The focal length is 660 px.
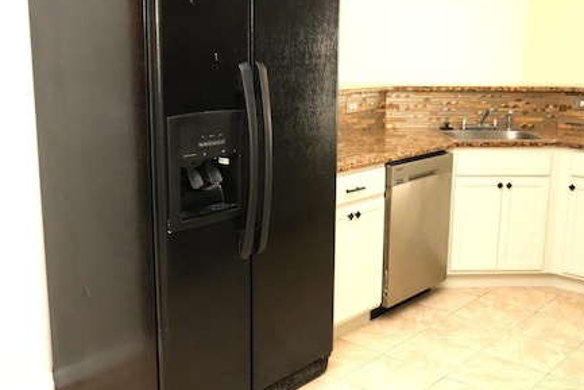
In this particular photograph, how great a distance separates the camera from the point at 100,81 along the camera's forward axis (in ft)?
7.30

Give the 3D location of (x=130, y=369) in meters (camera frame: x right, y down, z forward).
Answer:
(-0.58, 0.62, 2.37)

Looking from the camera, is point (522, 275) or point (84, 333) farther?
point (522, 275)

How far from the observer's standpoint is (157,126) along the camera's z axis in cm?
209

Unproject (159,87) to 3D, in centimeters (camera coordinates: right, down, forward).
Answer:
(-41, -34, 206)

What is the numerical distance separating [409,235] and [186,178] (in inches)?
66.2

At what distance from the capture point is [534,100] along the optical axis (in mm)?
4353

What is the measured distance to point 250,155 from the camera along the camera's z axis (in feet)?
7.54

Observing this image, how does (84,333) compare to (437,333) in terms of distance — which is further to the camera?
(437,333)

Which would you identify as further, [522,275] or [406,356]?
[522,275]

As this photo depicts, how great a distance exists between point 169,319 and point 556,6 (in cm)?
700

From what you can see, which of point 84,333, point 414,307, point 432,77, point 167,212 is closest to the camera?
point 167,212

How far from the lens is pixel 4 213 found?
2.53 m

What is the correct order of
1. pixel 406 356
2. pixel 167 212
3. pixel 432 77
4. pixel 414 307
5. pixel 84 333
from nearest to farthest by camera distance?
1. pixel 167 212
2. pixel 84 333
3. pixel 406 356
4. pixel 414 307
5. pixel 432 77

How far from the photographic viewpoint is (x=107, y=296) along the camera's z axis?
239 centimetres

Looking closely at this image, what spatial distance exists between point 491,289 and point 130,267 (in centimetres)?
252

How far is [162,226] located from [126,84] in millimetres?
471

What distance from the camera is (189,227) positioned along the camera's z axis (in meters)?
2.21

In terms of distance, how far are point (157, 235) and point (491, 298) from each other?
2393mm

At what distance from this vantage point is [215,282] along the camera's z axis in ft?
7.72

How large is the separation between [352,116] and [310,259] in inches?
62.0

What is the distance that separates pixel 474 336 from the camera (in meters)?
3.36

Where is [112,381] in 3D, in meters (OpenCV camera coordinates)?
(-0.66, 0.69, 2.47)
